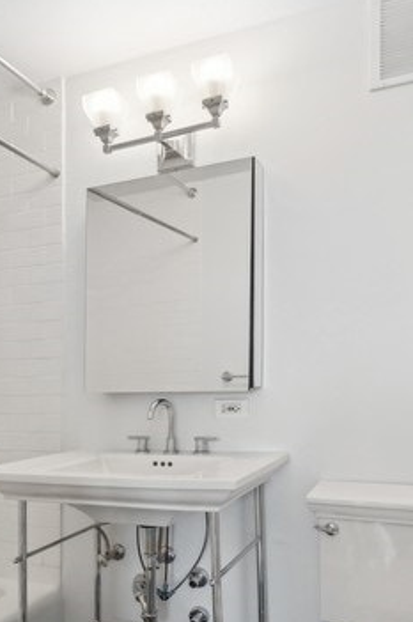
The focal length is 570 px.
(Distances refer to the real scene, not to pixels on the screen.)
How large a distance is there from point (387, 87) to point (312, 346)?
86cm

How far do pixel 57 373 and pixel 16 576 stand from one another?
2.72ft

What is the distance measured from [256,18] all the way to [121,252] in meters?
0.94

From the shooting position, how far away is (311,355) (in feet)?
6.24

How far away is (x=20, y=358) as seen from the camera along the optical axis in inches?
91.3

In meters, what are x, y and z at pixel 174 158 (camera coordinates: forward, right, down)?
(2.08, -0.12, -0.54)

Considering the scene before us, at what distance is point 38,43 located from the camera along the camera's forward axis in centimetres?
214

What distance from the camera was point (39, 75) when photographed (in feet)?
7.74

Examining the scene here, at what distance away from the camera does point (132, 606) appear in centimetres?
205

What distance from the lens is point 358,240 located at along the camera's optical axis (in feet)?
6.16

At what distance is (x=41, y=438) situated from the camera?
7.37 feet

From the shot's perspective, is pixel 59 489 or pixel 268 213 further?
pixel 268 213

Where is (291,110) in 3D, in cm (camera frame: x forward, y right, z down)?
(202, 29, -68)

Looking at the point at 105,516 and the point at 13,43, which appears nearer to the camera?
the point at 105,516

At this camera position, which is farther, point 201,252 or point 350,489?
point 201,252

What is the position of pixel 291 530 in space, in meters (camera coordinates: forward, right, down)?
(1.87, 0.28, 0.74)

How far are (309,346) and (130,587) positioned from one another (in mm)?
1119

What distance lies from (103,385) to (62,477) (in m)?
0.63

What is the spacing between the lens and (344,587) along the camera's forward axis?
1.56 metres

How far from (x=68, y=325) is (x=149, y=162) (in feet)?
2.34

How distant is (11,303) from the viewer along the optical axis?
92.7 inches
